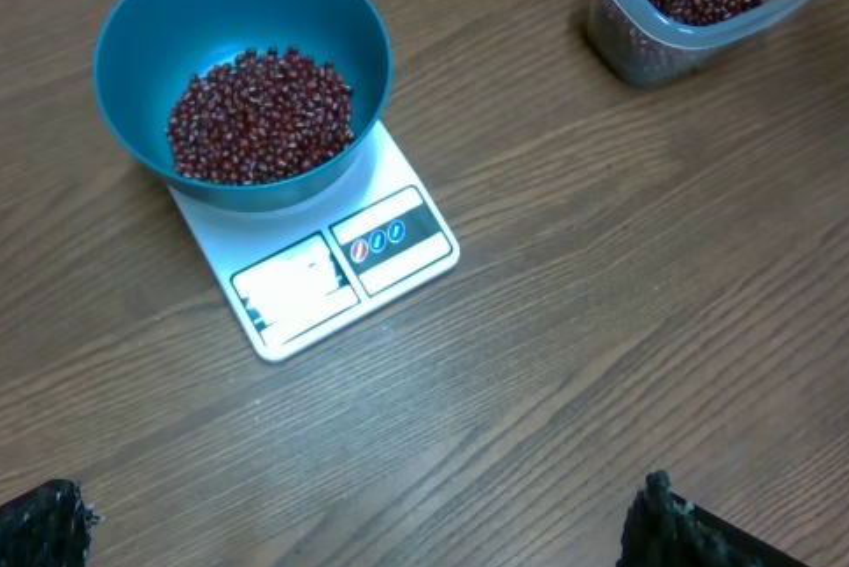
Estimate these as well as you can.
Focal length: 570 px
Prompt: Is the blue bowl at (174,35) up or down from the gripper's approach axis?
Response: up

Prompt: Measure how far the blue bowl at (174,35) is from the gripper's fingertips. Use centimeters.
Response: 36.4

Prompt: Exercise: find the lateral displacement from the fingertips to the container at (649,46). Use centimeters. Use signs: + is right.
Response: +20.1

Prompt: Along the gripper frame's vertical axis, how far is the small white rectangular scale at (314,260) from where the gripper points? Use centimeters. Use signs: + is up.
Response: -6.2

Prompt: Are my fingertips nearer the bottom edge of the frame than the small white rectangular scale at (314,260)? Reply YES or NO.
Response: YES

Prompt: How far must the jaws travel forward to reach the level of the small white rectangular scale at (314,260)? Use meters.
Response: 0.280

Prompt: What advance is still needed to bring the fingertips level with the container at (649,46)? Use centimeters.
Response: 37.1

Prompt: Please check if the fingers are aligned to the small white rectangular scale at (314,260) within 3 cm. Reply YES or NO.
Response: NO

